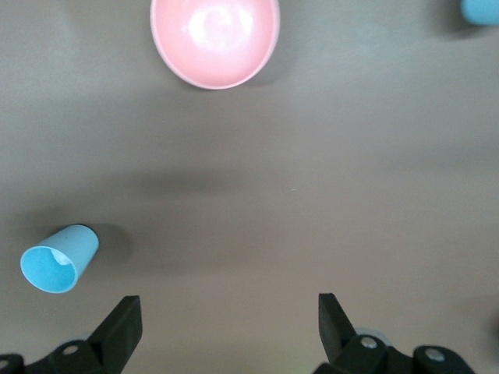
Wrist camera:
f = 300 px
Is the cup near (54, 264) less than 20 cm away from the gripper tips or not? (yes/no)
No.
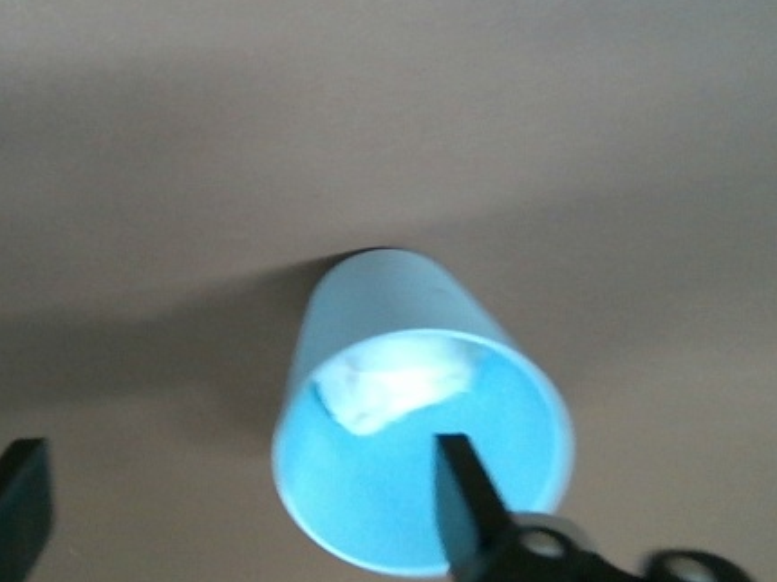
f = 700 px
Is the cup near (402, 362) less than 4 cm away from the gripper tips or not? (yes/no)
No.
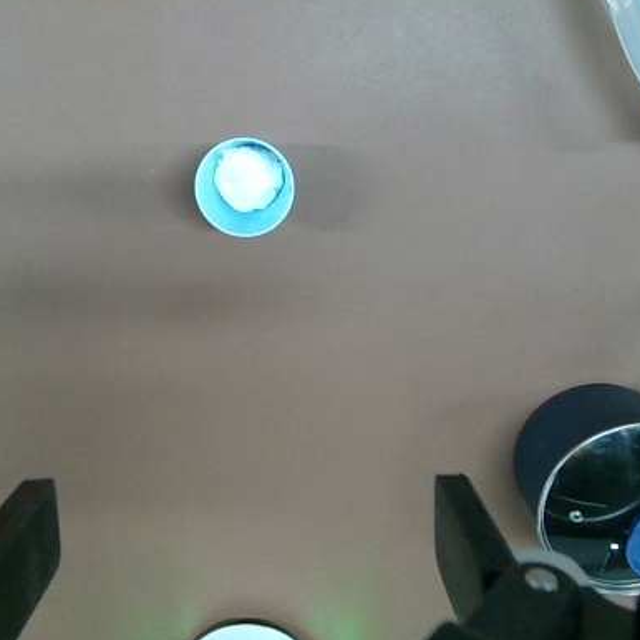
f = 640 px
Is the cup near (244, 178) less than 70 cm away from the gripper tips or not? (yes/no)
Yes.
